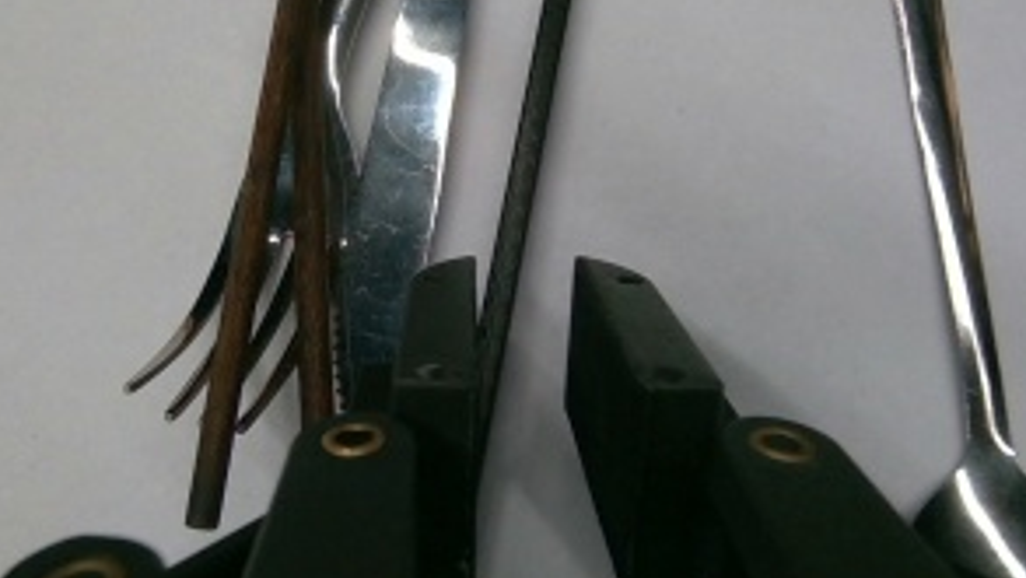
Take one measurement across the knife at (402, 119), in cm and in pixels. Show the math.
True size ≈ 1.3 cm
Endpoints: (377, 115), (446, 127)
Size in the image = √((446 - 377)² + (127 - 115)²) = 70 px
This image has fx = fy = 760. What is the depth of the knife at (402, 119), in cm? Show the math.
Distance from the camera = focal length · true size / size in the image = 760 · 1.3 / 70 = 14.1 cm
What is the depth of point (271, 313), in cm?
12.8
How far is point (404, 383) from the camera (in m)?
0.07
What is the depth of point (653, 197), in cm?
13.1
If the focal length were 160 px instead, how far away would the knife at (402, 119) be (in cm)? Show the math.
Distance from the camera = focal length · true size / size in the image = 160 · 1.3 / 70 = 3.0 cm
